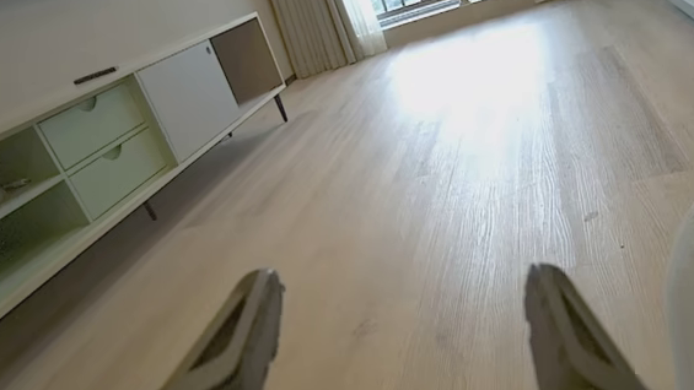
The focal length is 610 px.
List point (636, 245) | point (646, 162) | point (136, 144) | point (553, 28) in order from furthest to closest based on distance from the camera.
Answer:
point (553, 28)
point (136, 144)
point (646, 162)
point (636, 245)

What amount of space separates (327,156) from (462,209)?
2.672 feet

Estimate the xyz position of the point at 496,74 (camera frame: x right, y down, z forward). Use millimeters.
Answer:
(571, -459, 2265)

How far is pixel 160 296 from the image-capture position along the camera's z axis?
60.57 inches

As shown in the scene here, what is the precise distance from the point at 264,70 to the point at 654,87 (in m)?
1.553

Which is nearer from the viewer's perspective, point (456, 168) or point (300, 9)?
point (456, 168)

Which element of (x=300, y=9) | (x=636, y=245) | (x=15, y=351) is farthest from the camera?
(x=300, y=9)

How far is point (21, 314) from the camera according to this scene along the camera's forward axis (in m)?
1.751

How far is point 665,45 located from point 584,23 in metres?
0.649

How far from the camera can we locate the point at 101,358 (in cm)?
134.7

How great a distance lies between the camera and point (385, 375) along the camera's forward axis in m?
0.944

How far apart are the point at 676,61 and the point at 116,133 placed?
163.0cm

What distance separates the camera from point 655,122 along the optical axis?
138.6cm

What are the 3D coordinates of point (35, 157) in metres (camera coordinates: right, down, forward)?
(-0.767, -0.093, 1.560)

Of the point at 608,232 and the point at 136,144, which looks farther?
the point at 136,144

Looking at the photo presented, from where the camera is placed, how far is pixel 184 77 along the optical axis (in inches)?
80.78

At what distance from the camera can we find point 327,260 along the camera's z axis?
1.368 meters

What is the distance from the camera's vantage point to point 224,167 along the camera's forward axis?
7.975 feet

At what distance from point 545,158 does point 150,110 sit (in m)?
1.167

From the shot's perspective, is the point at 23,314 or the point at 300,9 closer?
the point at 23,314

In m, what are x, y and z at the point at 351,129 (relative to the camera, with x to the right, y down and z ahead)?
(0.022, -0.243, 2.259)

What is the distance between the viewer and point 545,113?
1691mm

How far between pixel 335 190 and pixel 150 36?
1.225 meters
